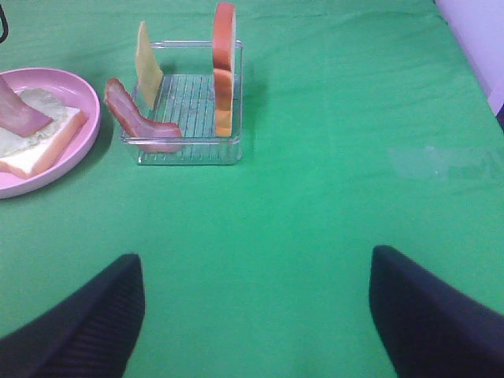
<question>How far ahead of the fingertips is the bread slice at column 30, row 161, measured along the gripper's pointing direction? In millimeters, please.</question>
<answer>317</answer>
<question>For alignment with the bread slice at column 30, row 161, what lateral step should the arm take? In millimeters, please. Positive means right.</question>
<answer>-237</answer>
